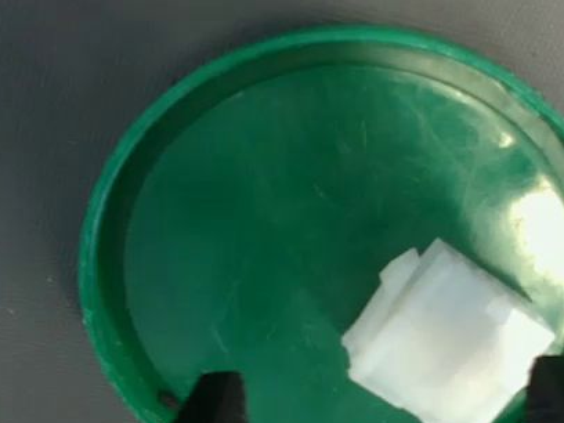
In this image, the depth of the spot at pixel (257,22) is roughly 126 mm.
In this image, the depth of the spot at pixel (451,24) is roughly 115 mm.
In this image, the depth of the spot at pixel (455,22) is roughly 115 mm.
